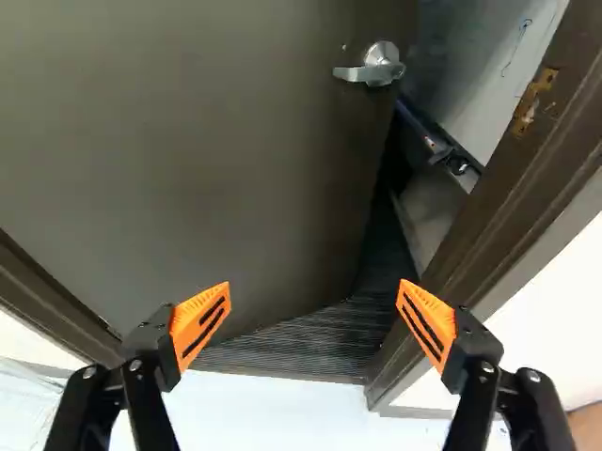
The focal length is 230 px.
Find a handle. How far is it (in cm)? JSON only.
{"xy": [377, 68], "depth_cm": 44.0}
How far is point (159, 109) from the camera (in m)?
0.415
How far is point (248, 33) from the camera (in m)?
0.388
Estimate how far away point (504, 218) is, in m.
0.275
